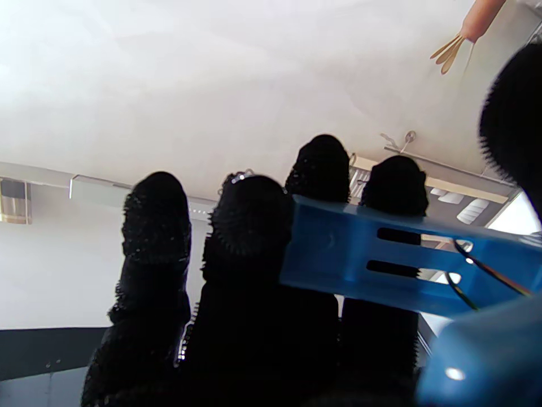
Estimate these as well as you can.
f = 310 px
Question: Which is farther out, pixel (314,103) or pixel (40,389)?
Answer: pixel (40,389)

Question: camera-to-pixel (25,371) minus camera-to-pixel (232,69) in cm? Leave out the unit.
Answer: 131.4

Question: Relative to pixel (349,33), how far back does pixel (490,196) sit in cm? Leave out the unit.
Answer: 39.1

